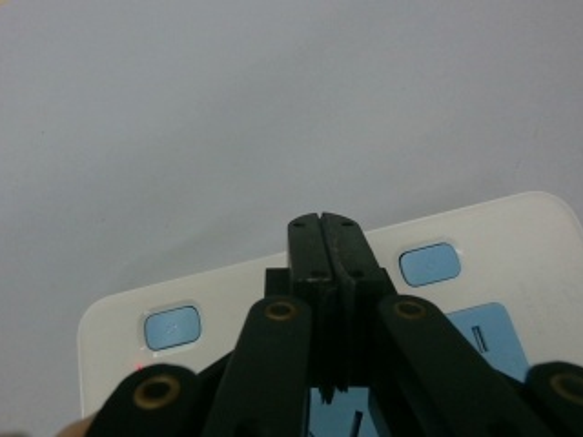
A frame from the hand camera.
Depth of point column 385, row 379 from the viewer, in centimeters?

Close to 7.1 cm.

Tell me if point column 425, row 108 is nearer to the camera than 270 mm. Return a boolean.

True

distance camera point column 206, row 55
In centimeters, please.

Around 19.8 cm.

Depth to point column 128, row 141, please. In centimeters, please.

Looks like 18.5 cm.

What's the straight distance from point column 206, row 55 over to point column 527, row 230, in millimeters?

About 163 mm.

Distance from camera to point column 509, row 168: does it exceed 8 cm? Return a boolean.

True

